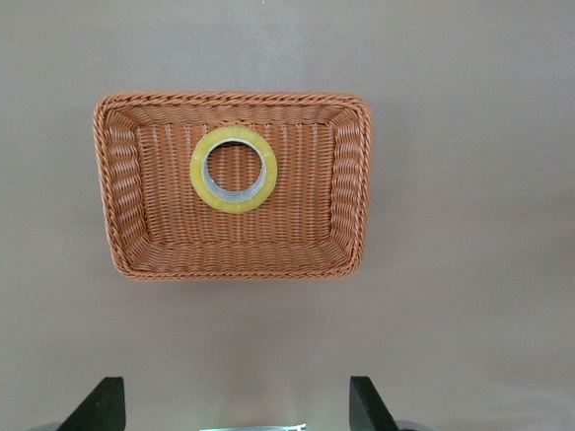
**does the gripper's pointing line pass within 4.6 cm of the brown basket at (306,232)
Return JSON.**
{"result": false}

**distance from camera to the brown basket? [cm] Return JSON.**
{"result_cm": 57.4}

